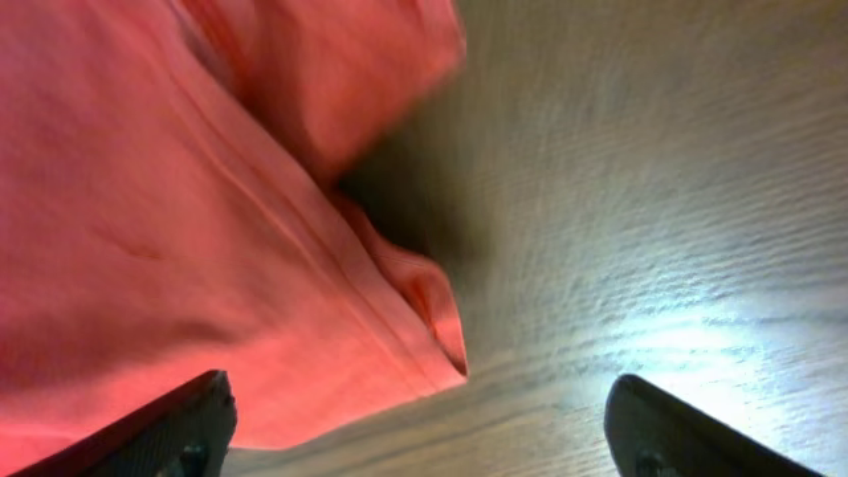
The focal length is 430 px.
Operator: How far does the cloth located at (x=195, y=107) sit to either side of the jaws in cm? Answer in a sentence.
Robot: In the left-right direction, the cloth is displaced from the claw by 6.3 centimetres to the left.
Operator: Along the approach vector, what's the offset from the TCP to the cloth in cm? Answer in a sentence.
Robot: Along where the gripper points, the separation between its tips and the cloth is 5.1 centimetres.
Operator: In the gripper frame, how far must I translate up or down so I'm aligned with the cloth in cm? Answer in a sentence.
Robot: In the eye-in-hand camera, the up/down gap between the gripper's aim and the cloth is 5.4 centimetres up.
